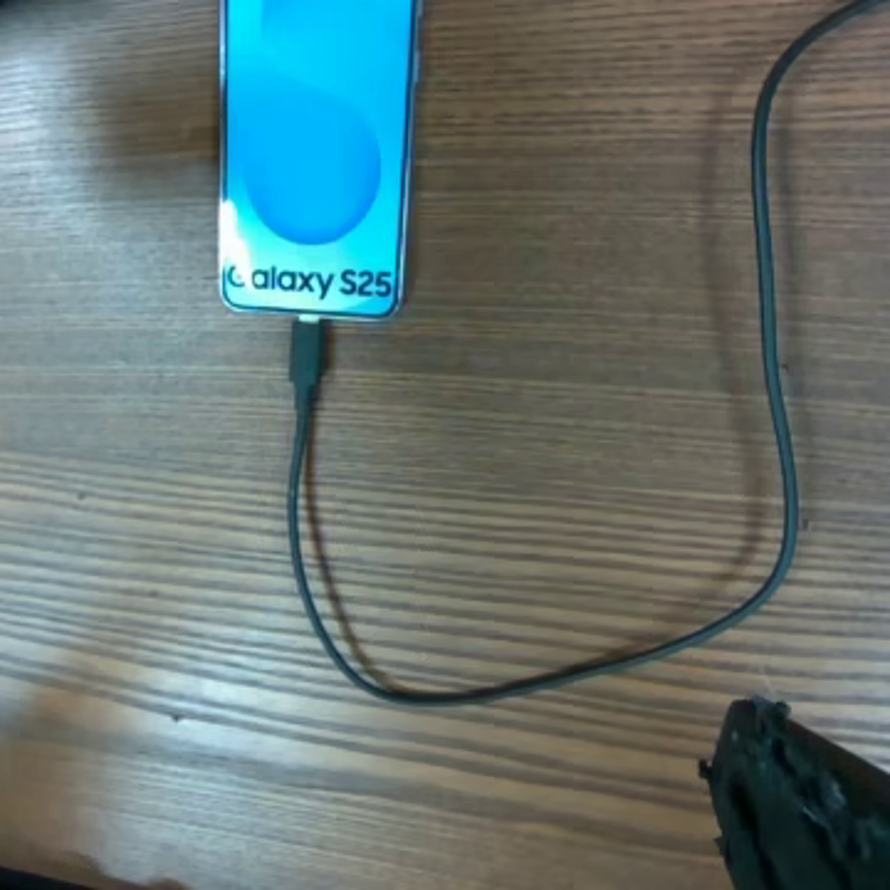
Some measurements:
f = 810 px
| the slim blue-screened smartphone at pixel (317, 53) alignment move from the gripper axis | left: 1 cm; up: 8 cm |
| forward distance from fingertips along the approach axis to the slim blue-screened smartphone | 23 cm |
